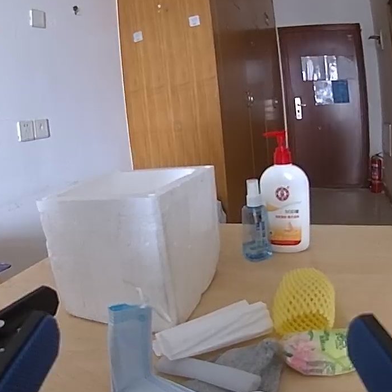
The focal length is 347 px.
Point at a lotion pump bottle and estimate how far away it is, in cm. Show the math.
Position in the image: (283, 205)
Edge pixels: (280, 131), (288, 252)
Size in the image = sqrt((288 - 280)^2 + (252 - 131)^2) = 121 px
Real size: about 19.8 cm
Distance from the camera = focal length * real size / size in the image = 347 * 19.8 / 121 = 56.8 cm
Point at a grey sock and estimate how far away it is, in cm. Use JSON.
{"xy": [266, 361], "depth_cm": 28.8}
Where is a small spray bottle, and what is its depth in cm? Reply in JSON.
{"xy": [256, 230], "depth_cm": 54.0}
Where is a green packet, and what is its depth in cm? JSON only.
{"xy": [315, 351], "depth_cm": 29.5}
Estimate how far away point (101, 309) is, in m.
0.400
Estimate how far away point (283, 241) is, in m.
0.559
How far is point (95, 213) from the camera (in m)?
0.356
